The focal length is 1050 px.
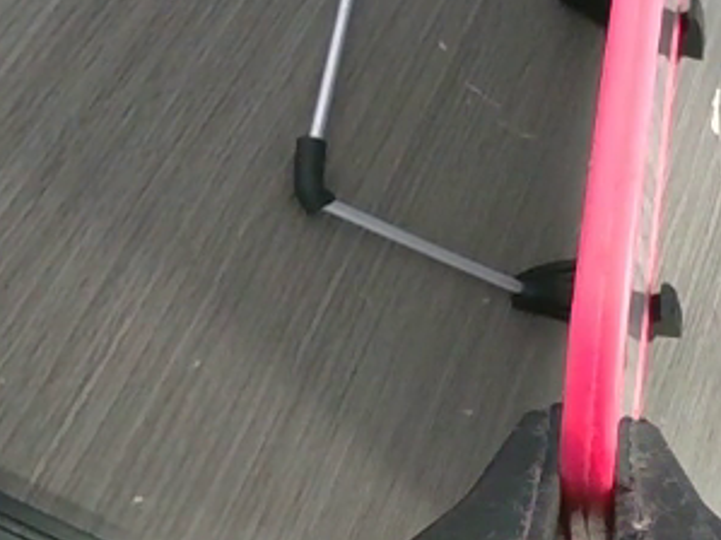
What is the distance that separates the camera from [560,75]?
451 millimetres

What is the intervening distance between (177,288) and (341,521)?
3.62 inches

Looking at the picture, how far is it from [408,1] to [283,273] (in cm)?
12.8

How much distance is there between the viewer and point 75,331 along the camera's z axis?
1.069 feet

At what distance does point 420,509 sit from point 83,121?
16.6cm

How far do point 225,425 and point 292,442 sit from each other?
2.3 centimetres

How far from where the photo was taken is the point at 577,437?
0.11 meters

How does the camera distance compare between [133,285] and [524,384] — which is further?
[524,384]

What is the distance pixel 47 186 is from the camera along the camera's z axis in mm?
332

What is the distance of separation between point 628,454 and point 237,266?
0.25 meters

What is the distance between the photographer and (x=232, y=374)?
1.133 feet

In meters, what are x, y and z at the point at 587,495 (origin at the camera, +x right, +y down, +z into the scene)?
(0.024, 0.024, 0.108)

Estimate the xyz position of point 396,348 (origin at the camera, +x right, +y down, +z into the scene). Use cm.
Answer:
(1.4, 2.8, 37.8)

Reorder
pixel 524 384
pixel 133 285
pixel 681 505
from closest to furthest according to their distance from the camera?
1. pixel 681 505
2. pixel 133 285
3. pixel 524 384

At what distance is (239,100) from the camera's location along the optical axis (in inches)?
14.60

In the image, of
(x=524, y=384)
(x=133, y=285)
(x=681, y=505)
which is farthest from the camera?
(x=524, y=384)

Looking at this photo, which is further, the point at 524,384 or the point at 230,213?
the point at 524,384

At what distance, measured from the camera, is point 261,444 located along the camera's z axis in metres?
0.34

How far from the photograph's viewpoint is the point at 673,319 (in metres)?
0.41

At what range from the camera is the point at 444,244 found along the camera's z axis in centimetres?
39.9

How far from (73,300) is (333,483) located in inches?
3.89

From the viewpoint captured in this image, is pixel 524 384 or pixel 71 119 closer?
pixel 71 119

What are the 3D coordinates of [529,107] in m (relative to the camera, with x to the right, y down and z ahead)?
(0.072, -0.069, 0.438)
